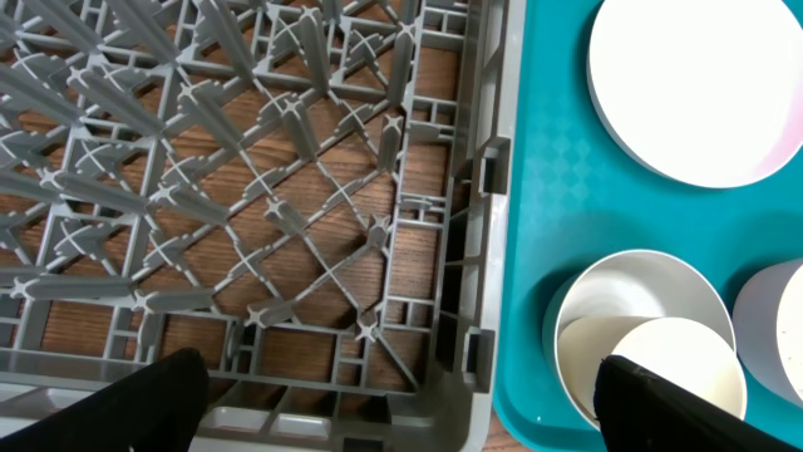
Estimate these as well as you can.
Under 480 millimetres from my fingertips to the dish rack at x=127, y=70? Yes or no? yes
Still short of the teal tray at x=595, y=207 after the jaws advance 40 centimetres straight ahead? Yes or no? no
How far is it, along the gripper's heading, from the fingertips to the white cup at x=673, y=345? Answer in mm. 90 millimetres along the approach axis.
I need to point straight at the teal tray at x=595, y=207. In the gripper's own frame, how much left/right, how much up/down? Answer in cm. Go 14.7 centimetres to the right and 5.1 centimetres down.
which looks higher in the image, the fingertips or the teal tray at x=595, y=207 The teal tray at x=595, y=207 is higher in the image.
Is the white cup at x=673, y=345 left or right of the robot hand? Right for the white cup at x=673, y=345.
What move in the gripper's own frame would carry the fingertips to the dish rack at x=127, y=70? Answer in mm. Measured from the fingertips in the tool frame, the dish rack at x=127, y=70 lies 185 millimetres to the left, 47 millimetres up and 218 millimetres forward.
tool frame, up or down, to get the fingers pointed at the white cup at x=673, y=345 In the gripper frame, the vertical direction toward the white cup at x=673, y=345 is down.
